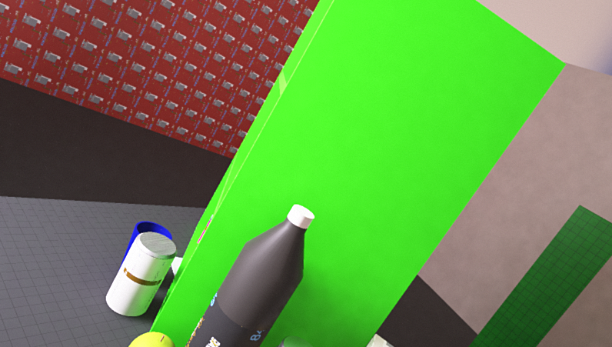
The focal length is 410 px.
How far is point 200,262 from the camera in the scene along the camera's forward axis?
0.582 metres

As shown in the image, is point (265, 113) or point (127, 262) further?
point (265, 113)

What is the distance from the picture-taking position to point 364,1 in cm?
49.4

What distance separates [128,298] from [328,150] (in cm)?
38.1

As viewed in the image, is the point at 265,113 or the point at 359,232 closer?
the point at 359,232

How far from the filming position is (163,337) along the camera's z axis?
54.6cm

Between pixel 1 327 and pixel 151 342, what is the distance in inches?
7.21

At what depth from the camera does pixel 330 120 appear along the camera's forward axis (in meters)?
0.535

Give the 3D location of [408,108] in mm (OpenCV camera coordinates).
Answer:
(136, -86, 537)

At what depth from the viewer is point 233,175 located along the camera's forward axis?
30.27 inches

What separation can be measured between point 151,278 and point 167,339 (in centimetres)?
10.2

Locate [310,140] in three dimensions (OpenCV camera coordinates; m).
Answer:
(0.006, -0.044, 0.541)

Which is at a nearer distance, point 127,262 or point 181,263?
point 127,262

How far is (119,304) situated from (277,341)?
0.814 ft

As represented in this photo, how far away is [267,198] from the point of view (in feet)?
1.841

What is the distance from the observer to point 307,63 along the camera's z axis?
511 millimetres

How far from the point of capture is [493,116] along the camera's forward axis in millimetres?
548
